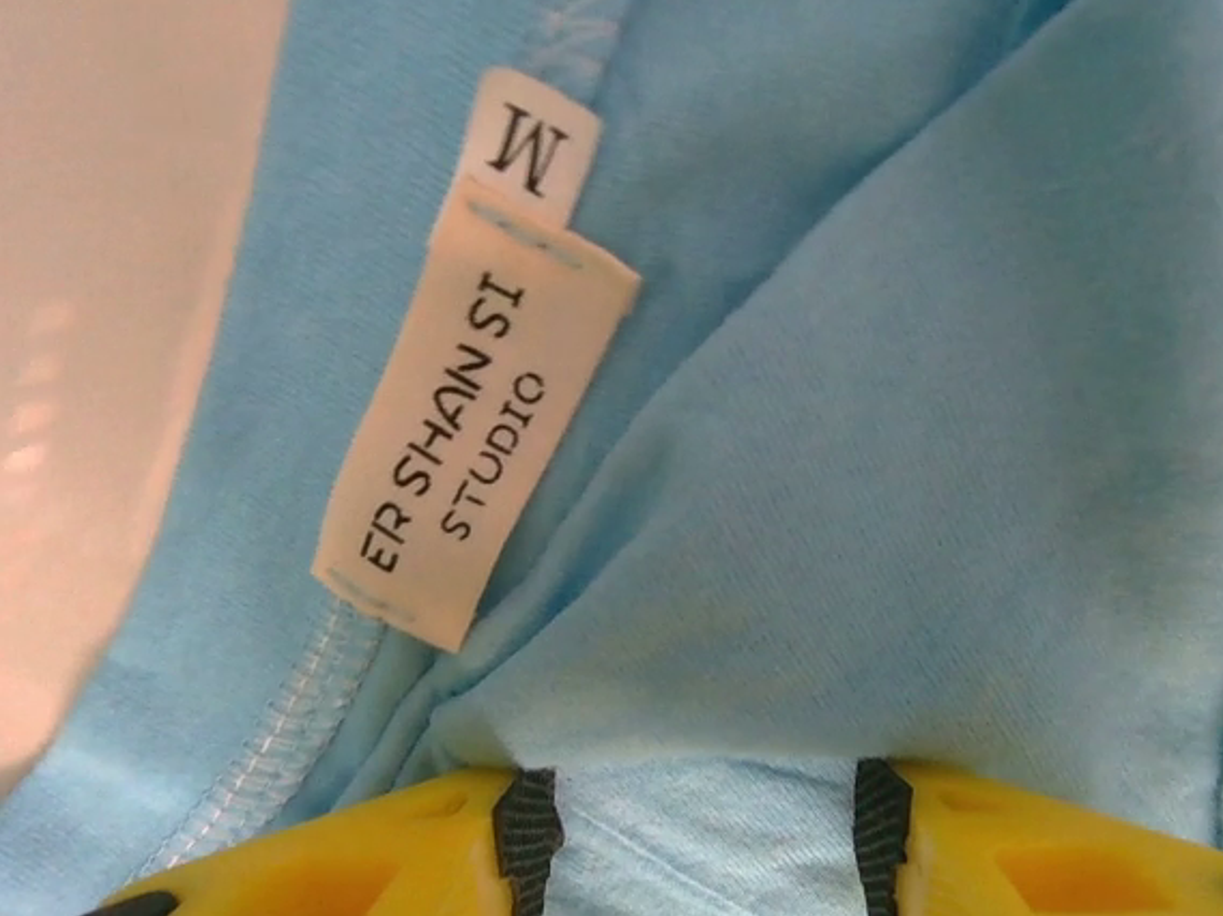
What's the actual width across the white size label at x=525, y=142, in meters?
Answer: 0.010
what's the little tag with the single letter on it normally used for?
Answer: It tells you what size the garment is.
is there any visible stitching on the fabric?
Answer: Yes, there's a line of stitching along a seam.
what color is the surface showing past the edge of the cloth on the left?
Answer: pale pinkish beige
